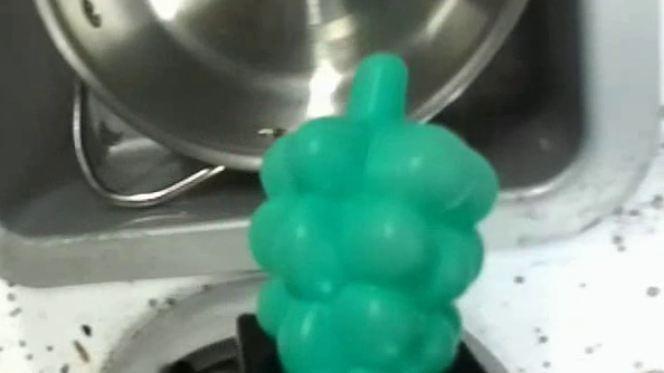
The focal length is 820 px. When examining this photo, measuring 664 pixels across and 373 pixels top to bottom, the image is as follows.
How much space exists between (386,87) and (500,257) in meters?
0.089

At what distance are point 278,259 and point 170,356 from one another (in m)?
0.100

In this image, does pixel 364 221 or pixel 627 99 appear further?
pixel 627 99

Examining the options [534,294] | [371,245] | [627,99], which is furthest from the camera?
[534,294]

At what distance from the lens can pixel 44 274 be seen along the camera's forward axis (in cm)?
23.2

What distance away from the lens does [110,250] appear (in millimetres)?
228

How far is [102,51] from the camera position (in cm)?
22.2

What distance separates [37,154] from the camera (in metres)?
0.235

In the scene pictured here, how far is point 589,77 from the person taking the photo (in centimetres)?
20.0

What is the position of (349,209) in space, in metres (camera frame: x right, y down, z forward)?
(0.003, 0.004, 0.134)

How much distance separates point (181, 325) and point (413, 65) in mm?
92

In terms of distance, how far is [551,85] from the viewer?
8.32 inches

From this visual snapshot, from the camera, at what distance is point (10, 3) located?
22.9 cm

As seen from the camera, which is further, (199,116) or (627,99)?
(199,116)

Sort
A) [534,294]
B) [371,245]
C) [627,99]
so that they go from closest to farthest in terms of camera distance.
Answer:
[371,245] → [627,99] → [534,294]

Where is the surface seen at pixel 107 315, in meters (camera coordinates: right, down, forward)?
(-0.067, 0.038, 0.236)

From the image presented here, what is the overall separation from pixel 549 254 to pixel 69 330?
0.453 feet

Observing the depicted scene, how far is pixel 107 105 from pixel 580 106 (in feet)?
0.391

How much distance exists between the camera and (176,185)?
23.1 centimetres

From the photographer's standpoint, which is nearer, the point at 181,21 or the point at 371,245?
the point at 371,245

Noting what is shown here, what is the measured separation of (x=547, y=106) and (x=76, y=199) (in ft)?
0.430

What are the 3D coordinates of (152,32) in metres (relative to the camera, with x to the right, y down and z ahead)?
(-0.049, -0.042, 0.223)

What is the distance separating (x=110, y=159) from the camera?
0.239 m
